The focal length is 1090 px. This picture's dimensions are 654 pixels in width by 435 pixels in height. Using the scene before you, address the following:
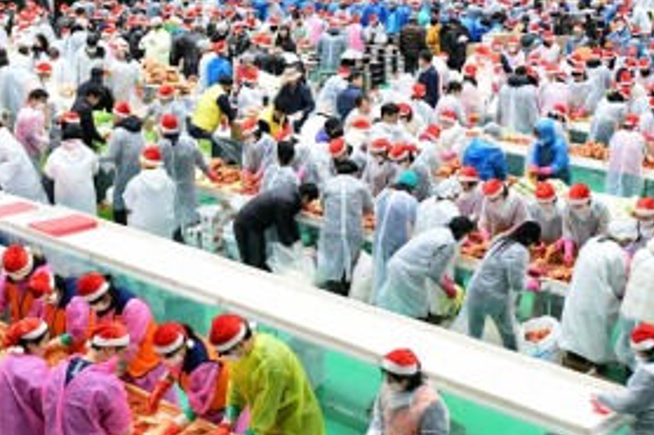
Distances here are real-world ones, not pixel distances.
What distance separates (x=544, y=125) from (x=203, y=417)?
5902 millimetres

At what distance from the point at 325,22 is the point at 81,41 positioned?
5.33 metres

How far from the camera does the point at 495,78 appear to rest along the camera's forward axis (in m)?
15.6

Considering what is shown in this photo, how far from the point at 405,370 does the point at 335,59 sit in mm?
14646

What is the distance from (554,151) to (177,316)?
176 inches

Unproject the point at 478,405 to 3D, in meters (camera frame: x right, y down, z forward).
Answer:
(0.87, 1.08, 6.22)

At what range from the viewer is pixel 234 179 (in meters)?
11.0

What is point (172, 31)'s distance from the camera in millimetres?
19687

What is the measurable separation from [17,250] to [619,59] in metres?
11.1

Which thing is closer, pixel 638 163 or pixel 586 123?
pixel 638 163

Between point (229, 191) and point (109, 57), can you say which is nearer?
point (229, 191)

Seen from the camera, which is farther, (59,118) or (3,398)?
(59,118)

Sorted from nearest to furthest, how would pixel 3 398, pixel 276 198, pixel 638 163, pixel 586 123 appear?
1. pixel 3 398
2. pixel 276 198
3. pixel 638 163
4. pixel 586 123

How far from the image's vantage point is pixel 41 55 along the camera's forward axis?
1571cm

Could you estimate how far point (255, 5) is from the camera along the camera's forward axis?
73.6 feet

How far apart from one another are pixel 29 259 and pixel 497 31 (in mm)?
14956

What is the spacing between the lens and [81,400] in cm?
534

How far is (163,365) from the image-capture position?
21.2ft

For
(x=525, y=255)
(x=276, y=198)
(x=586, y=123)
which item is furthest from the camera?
(x=586, y=123)

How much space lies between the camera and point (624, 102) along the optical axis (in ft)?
43.5

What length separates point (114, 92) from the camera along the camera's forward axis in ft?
49.4

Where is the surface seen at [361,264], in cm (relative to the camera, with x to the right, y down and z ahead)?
(29, 39, 907)

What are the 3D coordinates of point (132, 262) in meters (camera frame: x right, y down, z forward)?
(-1.38, 0.32, 7.94)
